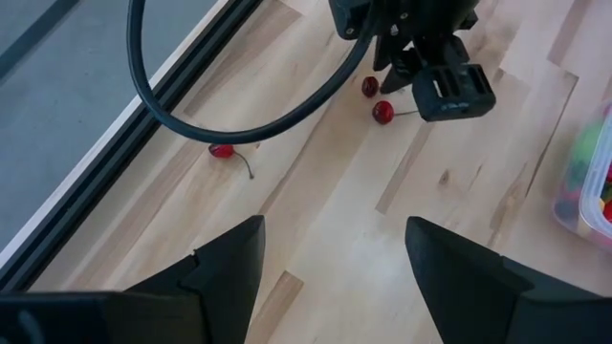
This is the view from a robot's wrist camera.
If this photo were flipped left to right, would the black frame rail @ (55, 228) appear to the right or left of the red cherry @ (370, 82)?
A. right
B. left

A

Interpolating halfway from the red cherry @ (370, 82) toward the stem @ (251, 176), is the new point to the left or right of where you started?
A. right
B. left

B

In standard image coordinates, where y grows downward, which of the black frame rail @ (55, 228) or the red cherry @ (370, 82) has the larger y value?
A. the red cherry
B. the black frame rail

B

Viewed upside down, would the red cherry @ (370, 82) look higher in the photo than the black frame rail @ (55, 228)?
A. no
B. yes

A

